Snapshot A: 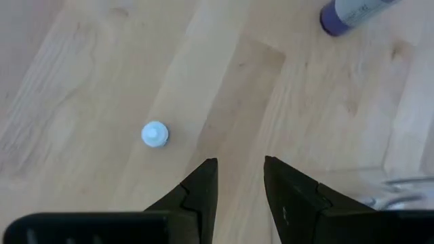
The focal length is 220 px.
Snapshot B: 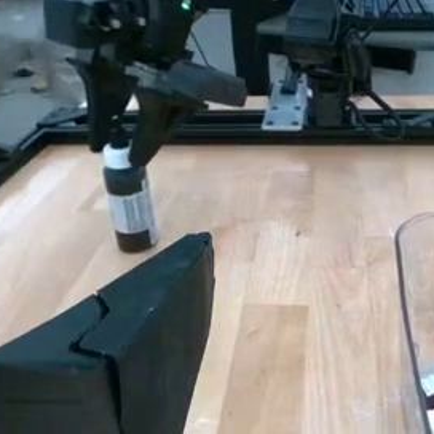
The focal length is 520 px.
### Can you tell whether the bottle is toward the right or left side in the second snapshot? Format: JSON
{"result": "left"}

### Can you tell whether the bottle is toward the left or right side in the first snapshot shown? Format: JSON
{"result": "right"}

